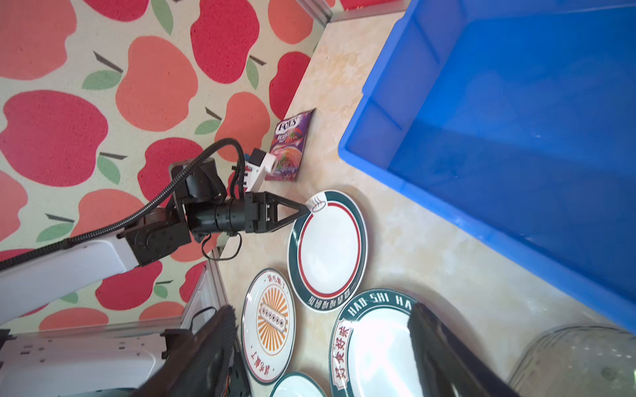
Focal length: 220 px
(1) Compute the lateral displacement of the blue plastic bin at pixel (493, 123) from the center of the fingertips. Round it.
Solution: right by 0.19 metres
(2) Is the round white plate at pixel (268, 324) sitting left or right of the fingertips?
Solution: left
(3) Along the gripper's pointing direction, would the blue plastic bin lie beyond a 0.38 metres advance? Yes or no?
Solution: no
